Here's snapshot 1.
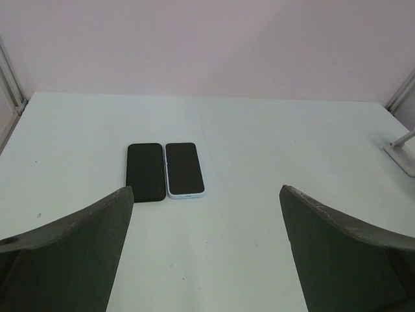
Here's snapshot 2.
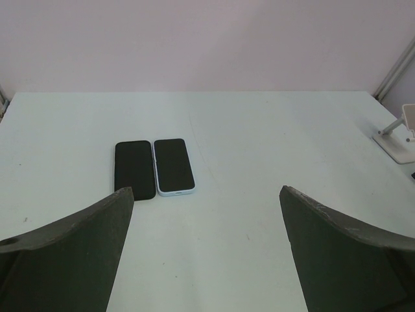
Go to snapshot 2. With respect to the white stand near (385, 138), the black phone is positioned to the left in the frame.
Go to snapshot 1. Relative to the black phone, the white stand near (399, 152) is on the right in the image.
